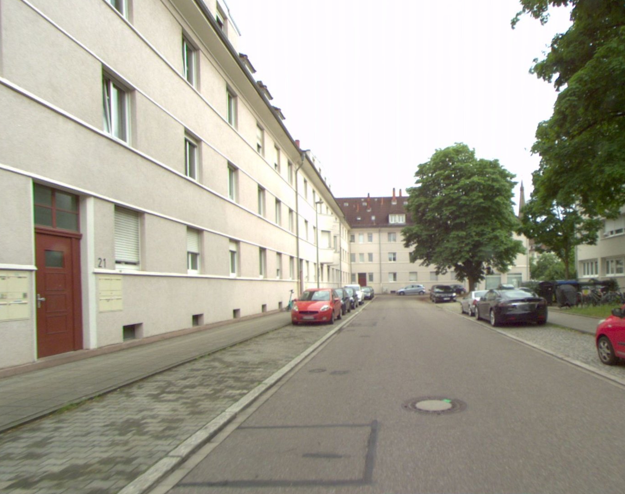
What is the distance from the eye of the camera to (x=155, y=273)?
12.1 metres

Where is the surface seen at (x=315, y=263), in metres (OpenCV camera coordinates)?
(0.57, 1.37, 34.12)

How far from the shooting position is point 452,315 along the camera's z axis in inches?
843

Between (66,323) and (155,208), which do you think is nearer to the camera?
(66,323)

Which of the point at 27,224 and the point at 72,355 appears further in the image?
the point at 72,355

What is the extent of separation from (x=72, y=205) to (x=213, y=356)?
13.8ft

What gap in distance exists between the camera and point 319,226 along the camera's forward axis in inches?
1439

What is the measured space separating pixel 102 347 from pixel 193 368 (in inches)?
88.0

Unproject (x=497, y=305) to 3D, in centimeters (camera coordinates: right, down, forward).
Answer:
(662, 204, 1363)

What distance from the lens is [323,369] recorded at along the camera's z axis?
8.37m

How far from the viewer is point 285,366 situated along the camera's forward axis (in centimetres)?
890

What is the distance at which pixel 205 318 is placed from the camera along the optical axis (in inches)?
571

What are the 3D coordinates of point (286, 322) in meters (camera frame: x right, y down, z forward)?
(-0.98, 3.33, 18.51)

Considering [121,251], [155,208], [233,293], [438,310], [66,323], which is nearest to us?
[66,323]

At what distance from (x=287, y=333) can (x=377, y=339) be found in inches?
155

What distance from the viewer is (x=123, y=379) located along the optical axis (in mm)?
7820

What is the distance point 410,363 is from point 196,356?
200 inches

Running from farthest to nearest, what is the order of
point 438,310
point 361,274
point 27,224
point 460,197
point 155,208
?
point 361,274 > point 460,197 > point 438,310 > point 155,208 > point 27,224

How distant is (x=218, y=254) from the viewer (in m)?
15.8

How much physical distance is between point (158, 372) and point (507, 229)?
139ft

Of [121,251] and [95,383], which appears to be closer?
[95,383]

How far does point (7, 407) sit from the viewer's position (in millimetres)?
6270

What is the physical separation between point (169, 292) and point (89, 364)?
349cm
